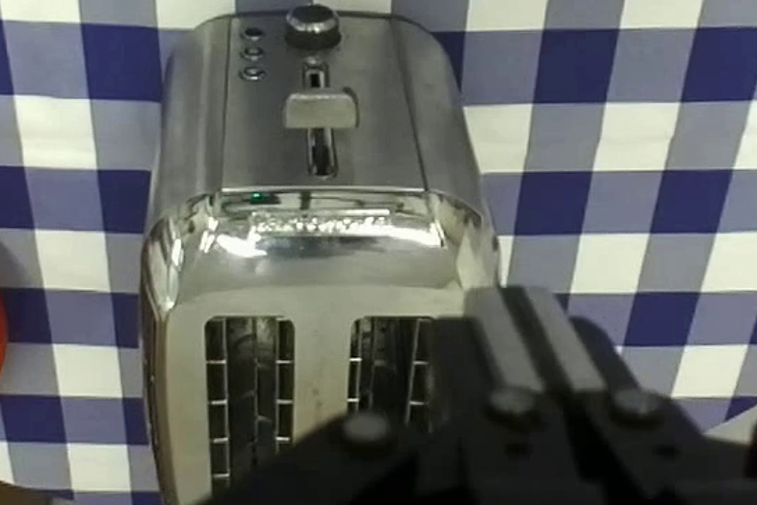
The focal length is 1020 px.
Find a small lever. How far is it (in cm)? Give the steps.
Position in the image: (320, 109)
Opposite edges: (283, 110), (356, 107)
Apparent size = sqrt((356 - 283)**2 + (110 - 107)**2) = 73 px
True size ~ 2.9 cm
Depth = focal length * true size / apparent size = 1020 * 2.9 / 73 = 40.5 cm
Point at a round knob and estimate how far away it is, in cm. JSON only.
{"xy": [312, 25], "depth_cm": 47.1}
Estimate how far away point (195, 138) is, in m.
0.433
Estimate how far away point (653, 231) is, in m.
0.594
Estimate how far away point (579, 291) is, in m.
0.617
